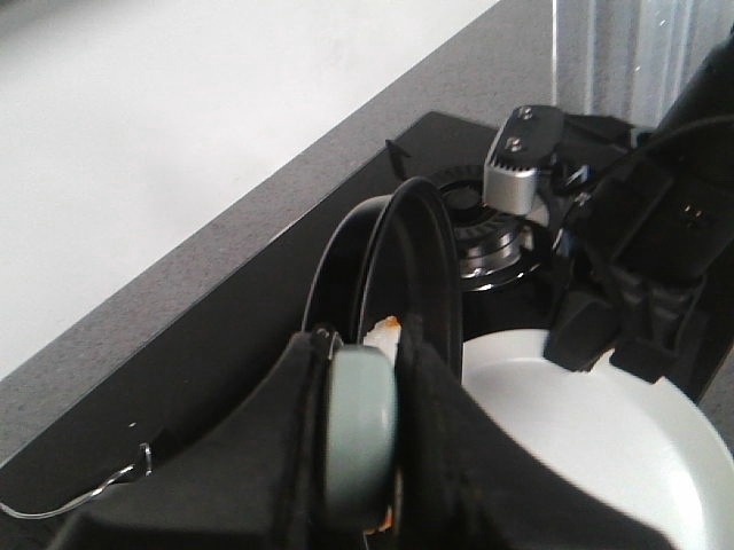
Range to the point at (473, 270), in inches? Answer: 19.7 in
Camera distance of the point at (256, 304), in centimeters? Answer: 55.1 cm
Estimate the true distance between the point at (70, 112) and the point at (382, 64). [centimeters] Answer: 41.6 cm
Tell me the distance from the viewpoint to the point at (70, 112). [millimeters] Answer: 506 mm
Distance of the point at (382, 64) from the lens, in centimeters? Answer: 77.8 cm
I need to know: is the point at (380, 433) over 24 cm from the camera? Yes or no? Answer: no
